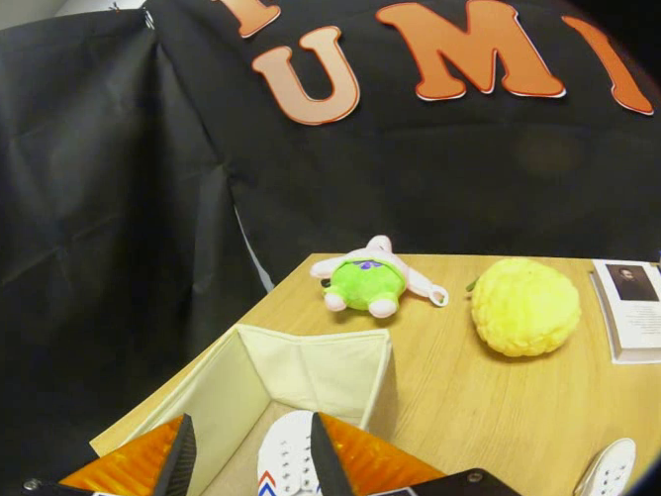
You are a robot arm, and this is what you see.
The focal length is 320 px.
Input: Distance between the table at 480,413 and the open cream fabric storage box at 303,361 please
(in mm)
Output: ~240 mm.
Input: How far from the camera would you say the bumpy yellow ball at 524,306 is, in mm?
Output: ~357 mm.
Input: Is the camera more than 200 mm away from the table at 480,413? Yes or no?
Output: Yes.
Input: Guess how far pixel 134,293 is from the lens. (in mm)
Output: ~801 mm.
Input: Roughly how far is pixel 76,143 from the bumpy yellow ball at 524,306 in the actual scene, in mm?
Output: ~1076 mm.
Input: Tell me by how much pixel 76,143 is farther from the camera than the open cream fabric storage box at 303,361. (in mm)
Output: ~345 mm.
